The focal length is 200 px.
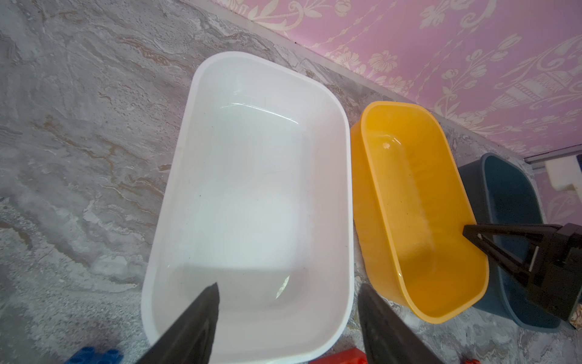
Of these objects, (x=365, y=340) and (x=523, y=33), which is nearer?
(x=365, y=340)

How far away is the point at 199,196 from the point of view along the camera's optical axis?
0.694ft

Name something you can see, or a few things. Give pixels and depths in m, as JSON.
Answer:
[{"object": "empty white tub", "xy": [252, 158], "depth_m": 0.243}]

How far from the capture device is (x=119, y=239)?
0.180 metres

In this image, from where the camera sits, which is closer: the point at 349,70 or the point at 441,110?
the point at 349,70

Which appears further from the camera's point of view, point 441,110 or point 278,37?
point 441,110

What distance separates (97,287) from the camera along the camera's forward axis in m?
0.167

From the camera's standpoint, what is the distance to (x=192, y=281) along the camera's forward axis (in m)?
0.191

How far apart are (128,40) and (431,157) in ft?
1.410

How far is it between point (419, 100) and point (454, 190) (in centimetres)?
22.1

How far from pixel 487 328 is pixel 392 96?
406 millimetres

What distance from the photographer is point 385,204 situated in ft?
1.011

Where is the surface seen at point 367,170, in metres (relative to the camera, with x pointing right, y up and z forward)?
(0.091, 0.009, 0.236)

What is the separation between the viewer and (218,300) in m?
0.096

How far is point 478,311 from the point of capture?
33.4 cm

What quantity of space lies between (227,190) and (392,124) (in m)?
0.273

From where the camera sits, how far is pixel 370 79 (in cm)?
39.7

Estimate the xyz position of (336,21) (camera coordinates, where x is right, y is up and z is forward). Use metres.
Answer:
(0.073, 0.222, 0.308)
